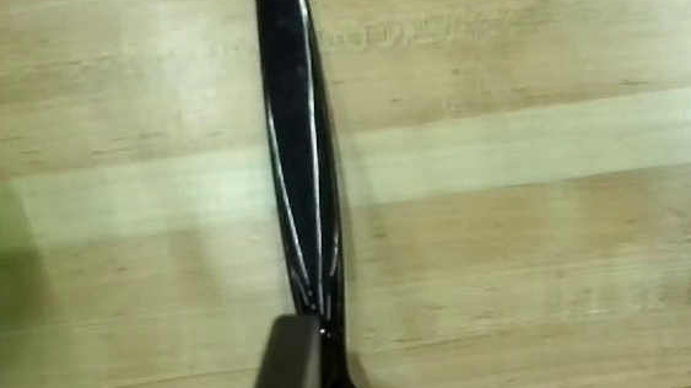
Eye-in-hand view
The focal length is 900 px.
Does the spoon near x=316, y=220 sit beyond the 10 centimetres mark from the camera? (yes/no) Yes
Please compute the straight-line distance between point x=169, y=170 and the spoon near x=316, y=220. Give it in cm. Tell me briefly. Measured point to point, point x=169, y=170 and the spoon near x=316, y=220 are 5.7 centimetres apart.
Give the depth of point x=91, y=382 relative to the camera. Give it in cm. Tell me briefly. The depth of point x=91, y=382 is 33.5 centimetres.
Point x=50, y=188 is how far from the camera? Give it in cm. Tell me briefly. Point x=50, y=188 has a depth from the camera of 33.0 centimetres.
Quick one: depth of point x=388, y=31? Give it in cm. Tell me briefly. The distance from the camera to point x=388, y=31 is 32.0 centimetres.
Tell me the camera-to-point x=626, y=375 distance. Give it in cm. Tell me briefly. Looking through the camera, point x=626, y=375 is about 32.5 centimetres away.
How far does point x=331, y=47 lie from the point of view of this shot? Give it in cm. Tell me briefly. The depth of point x=331, y=47 is 32.1 centimetres.
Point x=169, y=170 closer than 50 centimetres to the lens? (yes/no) Yes
